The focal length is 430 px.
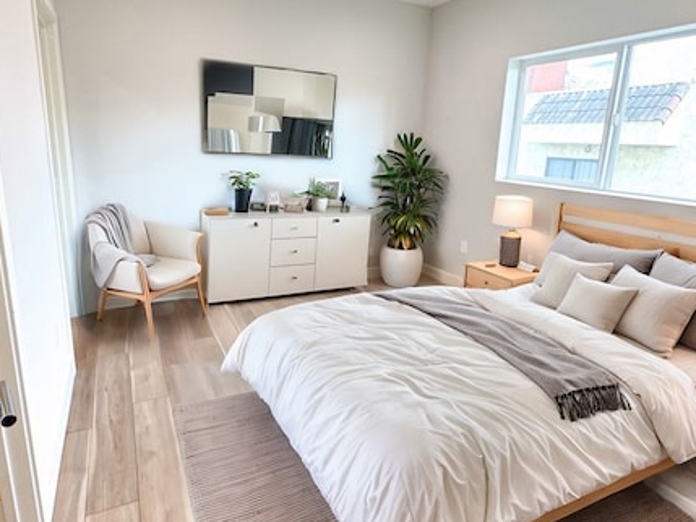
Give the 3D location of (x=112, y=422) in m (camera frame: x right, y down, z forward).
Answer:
(-1.17, 0.79, 2.12)

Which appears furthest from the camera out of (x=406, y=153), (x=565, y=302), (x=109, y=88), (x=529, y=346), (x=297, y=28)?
(x=406, y=153)

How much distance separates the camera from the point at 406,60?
4.24 meters

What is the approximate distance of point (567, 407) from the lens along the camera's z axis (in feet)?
5.23

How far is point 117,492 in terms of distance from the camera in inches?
68.2

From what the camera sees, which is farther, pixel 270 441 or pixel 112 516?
pixel 270 441

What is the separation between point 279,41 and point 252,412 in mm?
2997

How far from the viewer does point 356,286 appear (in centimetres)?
422

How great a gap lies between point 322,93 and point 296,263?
5.19 feet

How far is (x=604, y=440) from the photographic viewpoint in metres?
1.61

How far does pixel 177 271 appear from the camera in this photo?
10.0 ft

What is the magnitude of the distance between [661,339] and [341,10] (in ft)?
11.3

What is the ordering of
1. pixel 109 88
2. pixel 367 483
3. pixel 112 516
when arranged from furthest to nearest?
1. pixel 109 88
2. pixel 112 516
3. pixel 367 483

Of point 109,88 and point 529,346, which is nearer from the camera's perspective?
point 529,346

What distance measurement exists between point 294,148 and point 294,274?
1156 millimetres

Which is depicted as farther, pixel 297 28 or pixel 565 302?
pixel 297 28

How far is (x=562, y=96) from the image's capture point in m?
3.41

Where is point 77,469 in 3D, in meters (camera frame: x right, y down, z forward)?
(-1.16, 0.88, 1.82)

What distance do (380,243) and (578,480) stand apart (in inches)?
128

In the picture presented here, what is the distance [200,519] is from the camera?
5.41 ft

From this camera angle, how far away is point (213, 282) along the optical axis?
3.48m

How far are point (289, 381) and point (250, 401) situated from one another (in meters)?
0.70

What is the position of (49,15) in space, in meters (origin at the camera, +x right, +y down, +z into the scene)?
(-1.87, -1.54, 2.48)
